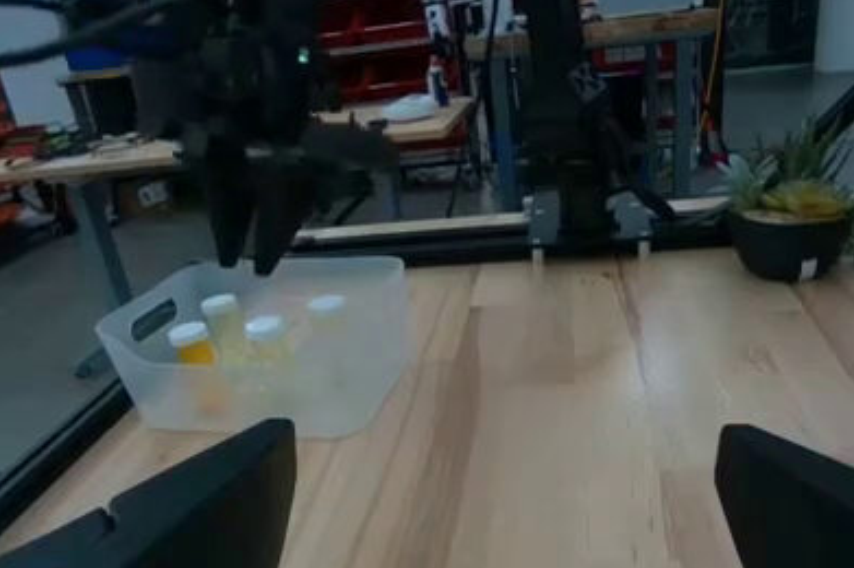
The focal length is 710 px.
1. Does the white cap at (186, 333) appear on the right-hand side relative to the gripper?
No.
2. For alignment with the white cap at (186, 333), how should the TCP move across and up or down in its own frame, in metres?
Left 0.203 m, then down 0.110 m.
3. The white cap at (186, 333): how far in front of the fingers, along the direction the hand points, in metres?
0.372 m.
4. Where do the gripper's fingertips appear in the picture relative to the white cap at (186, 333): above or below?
Below.
